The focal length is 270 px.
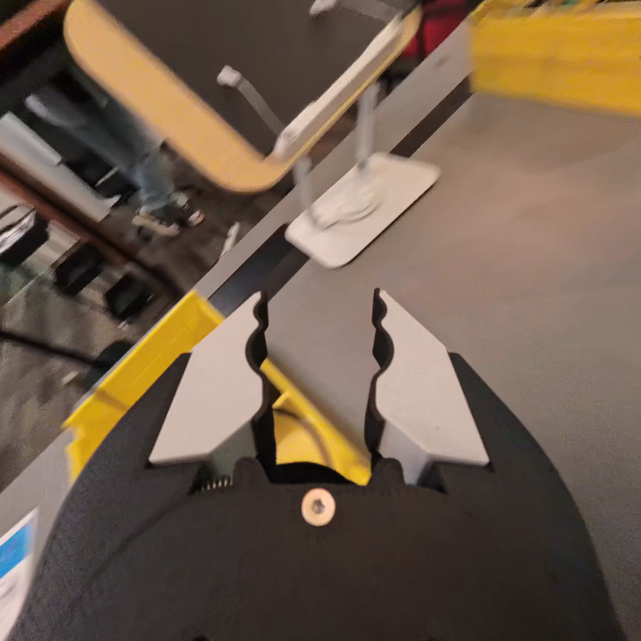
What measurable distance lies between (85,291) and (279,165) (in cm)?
291.9

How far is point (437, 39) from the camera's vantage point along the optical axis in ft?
6.554

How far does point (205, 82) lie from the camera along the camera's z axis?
0.268 metres

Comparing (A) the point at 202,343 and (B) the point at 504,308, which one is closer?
(A) the point at 202,343

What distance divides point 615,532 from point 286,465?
0.855ft

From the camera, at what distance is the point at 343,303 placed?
366 millimetres

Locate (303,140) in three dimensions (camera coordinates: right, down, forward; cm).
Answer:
(-1.7, -18.8, 28.1)

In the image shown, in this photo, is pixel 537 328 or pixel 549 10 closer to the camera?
pixel 537 328

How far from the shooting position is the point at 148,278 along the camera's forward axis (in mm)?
2051

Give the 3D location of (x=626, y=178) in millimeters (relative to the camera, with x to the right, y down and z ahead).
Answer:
(339, -157, 297)

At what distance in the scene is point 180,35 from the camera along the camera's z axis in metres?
0.265

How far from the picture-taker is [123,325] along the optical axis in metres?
1.829

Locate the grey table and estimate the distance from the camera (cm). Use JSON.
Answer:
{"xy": [485, 312], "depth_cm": 28.7}

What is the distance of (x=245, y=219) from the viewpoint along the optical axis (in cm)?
192.6

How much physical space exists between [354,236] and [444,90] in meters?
0.376

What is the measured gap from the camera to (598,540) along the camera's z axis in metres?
0.185

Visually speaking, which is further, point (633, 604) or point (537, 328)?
point (537, 328)

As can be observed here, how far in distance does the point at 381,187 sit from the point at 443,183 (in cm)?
9.5
